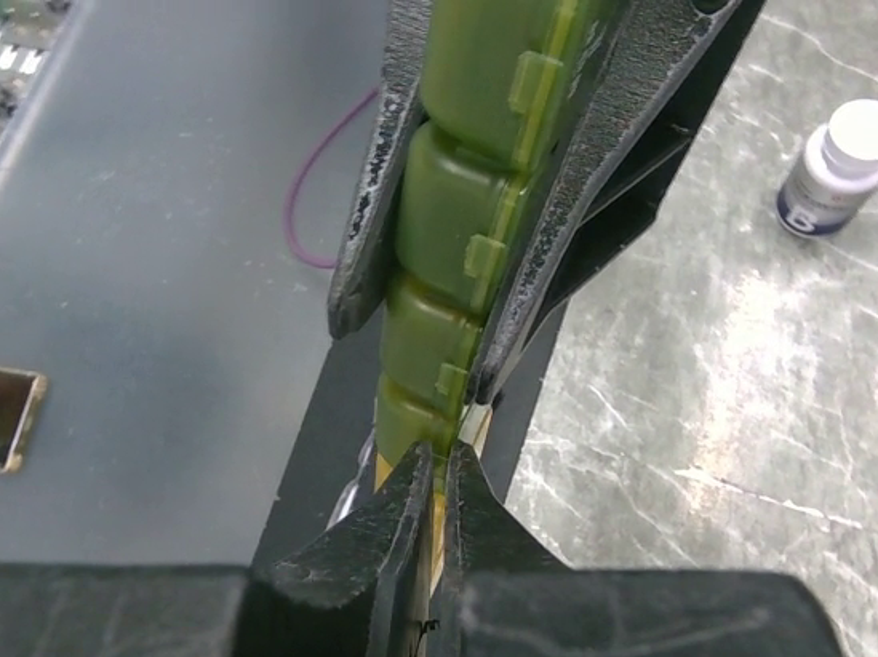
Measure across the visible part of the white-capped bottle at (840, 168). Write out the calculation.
Actual span ~ 5.0 cm
Opposite edges: (808, 141), (871, 195)
Apparent span = sqrt((871 - 808)**2 + (195 - 141)**2) = 83 px
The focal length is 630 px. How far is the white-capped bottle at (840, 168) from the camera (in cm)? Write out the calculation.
Depth = focal length * actual span / apparent span = 630 * 5.0 / 83 = 38.0 cm
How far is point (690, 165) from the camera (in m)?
0.461
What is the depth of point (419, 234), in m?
0.115
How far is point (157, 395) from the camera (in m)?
0.475
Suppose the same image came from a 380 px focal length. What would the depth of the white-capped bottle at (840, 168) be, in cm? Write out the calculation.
Depth = focal length * actual span / apparent span = 380 * 5.0 / 83 = 22.9 cm
